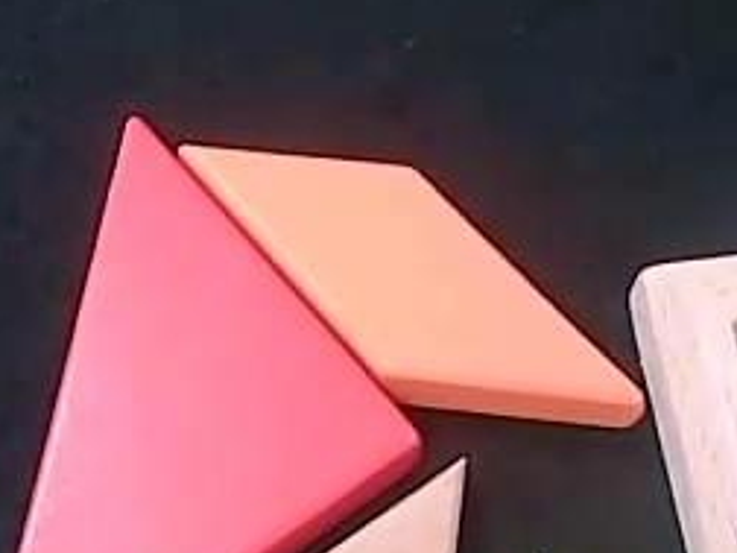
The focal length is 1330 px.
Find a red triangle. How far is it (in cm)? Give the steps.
Position in the image: (217, 422)
Endpoints: (56, 399), (388, 482)
Span in the image = √((388 − 56)² + (482 − 399)²) = 342 px
Actual span ≈ 4.4 cm
Depth = focal length × actual span ÷ span in the image = 1330 × 4.4 ÷ 342 = 17.1 cm
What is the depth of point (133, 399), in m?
0.17
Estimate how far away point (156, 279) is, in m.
0.18
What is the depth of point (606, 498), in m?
0.17
